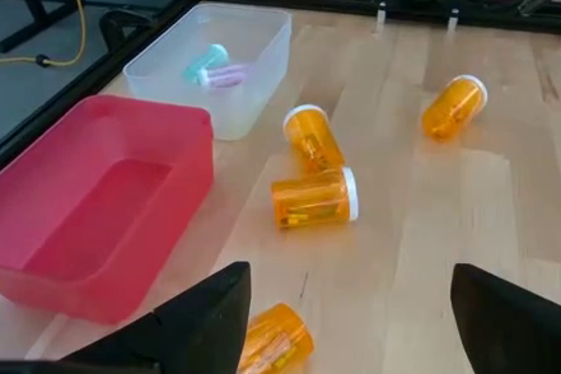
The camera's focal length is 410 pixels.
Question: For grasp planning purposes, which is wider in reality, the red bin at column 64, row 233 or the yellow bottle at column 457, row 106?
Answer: red bin

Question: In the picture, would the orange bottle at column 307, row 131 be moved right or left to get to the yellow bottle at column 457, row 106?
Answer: right

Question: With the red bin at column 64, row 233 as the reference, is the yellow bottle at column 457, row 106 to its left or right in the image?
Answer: right

